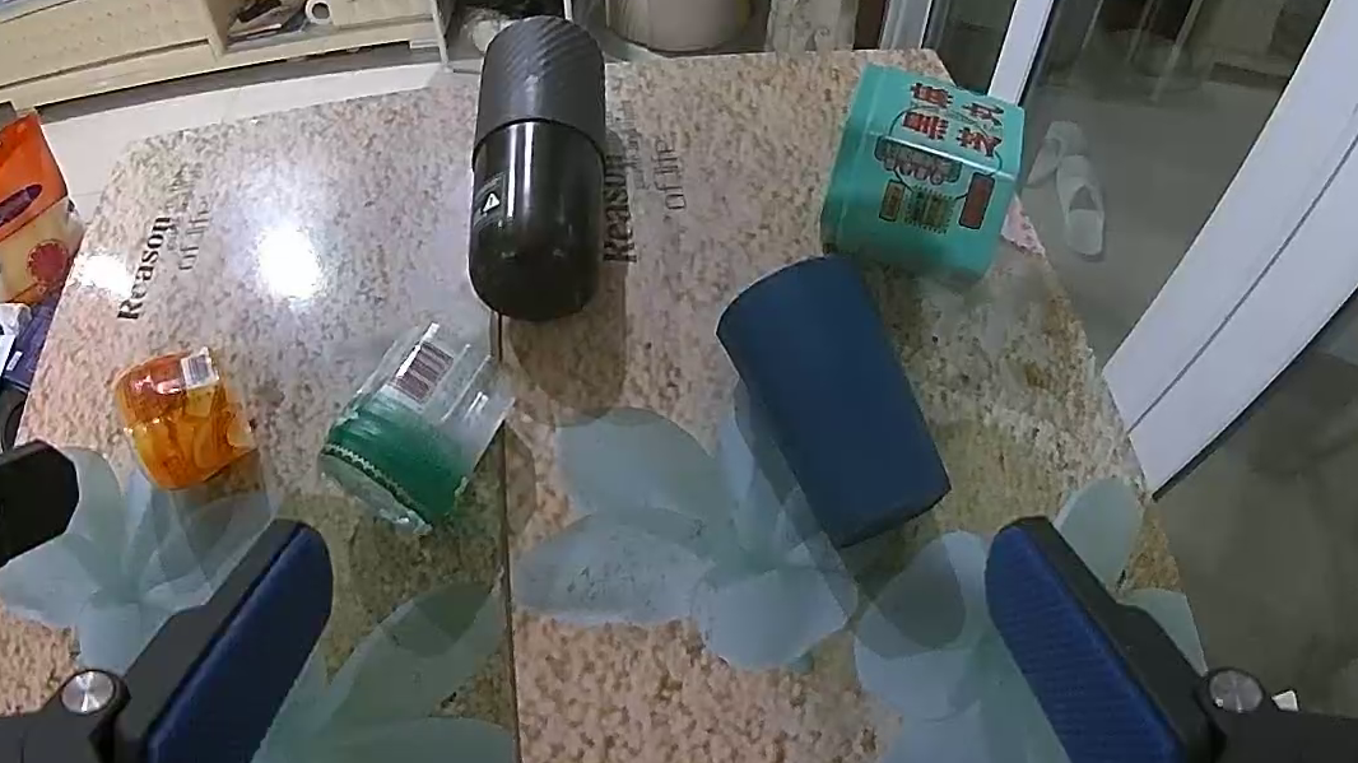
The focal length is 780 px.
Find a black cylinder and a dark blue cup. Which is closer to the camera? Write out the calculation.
Black cylinder: pixel (533, 186), depth: about 38.3 cm
Dark blue cup: pixel (829, 394), depth: about 32.4 cm
Compare the depths: 32.4 < 38.3
Closer to the camera: dark blue cup
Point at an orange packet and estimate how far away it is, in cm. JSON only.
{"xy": [185, 418], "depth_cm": 31.9}
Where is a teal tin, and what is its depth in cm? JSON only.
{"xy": [922, 172], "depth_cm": 36.7}
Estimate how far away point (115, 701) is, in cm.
6.2
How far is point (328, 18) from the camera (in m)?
1.746
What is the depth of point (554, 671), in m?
0.308
